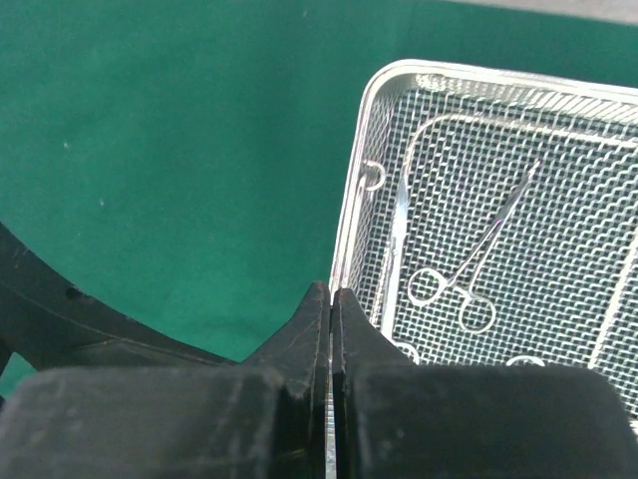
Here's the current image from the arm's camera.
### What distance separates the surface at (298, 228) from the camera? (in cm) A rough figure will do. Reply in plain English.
Looking through the camera, the surface at (298, 228) is about 34 centimeters away.

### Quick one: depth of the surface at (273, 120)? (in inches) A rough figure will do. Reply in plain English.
The surface at (273, 120) sits 13 inches from the camera.

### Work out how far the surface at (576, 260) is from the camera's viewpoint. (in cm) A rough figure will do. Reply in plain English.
The estimated depth of the surface at (576, 260) from the camera is 28 centimeters.

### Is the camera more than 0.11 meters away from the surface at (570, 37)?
Yes

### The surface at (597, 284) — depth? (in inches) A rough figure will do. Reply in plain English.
Along the camera's viewing axis, the surface at (597, 284) is 11 inches out.

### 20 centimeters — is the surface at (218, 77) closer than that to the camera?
No

